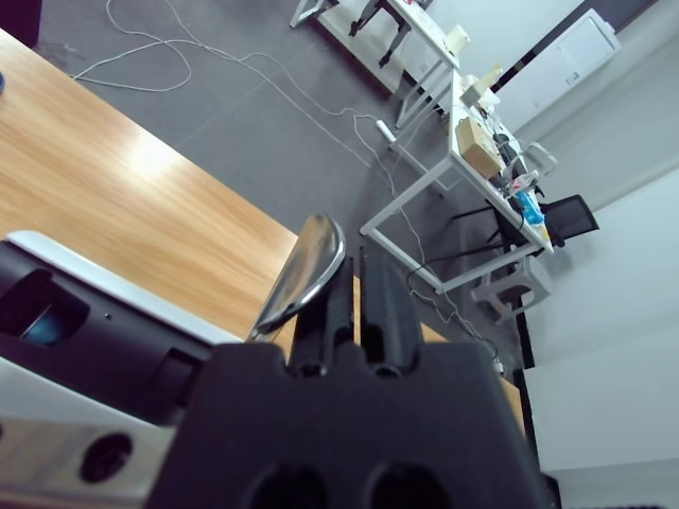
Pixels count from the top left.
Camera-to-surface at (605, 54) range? 324 cm
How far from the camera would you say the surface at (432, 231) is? 260 cm
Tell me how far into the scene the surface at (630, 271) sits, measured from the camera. 227 cm
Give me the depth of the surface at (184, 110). 157 cm
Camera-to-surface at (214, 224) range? 49 cm
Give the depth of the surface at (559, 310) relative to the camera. 253 cm
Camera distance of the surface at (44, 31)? 127 cm
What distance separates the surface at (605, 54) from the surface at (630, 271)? 260 cm
